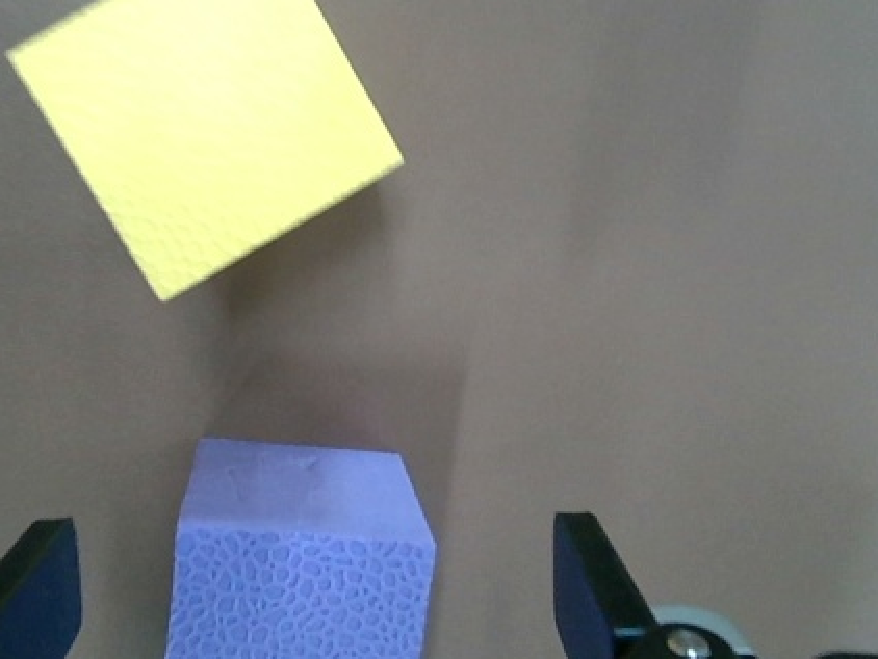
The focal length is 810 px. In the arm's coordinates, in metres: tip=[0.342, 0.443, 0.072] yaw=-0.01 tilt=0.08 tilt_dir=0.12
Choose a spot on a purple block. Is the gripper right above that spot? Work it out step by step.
Purple block: pixel (306, 543)
Spot straight below the gripper: (310, 407)
Gap right in the image: about -0.002 m
Gap up in the image: about -0.010 m
Image right, in the arm's axes = (cos(yaw), sin(yaw)) = (cos(-0.01), sin(-0.01)) = (1.000, -0.010)
Image up, in the arm's axes = (-sin(yaw), cos(yaw)) = (0.010, 1.000)
Move = gap right * image right + gap up * image up = -0.002 * (1.000, -0.010) + (-0.010) * (0.010, 1.000) = (-0.002, -0.010) m
Goal = tip + move = (0.342, 0.443) + (-0.002, -0.010) = (0.340, 0.433) m
Length of the move = sqrt((-0.002)^2 + (-0.010)^2) = 0.010 m
Lined up (within 0.02 m)? 0.010 < 0.02, so yes
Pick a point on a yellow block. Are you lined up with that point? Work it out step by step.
Yellow block: pixel (204, 98)
Spot straight below the gripper: (310, 407)
Gap right in the image: about -0.022 m
Gap up in the image: about 0.089 m
Image right, in the arm's axes = (cos(yaw), sin(yaw)) = (cos(-0.01), sin(-0.01)) = (1.000, -0.010)
Image up, in the arm's axes = (-sin(yaw), cos(yaw)) = (0.010, 1.000)
Move = gap right * image right + gap up * image up = -0.022 * (1.000, -0.010) + 0.089 * (0.010, 1.000) = (-0.021, 0.089) m
Goal = tip + move = (0.342, 0.443) + (-0.021, 0.089) = (0.321, 0.532) m
Length of the move = sqrt((-0.021)^2 + 0.089^2) = 0.091 m
Lined up (within 0.02 m)? 0.091 >= 0.02, so no
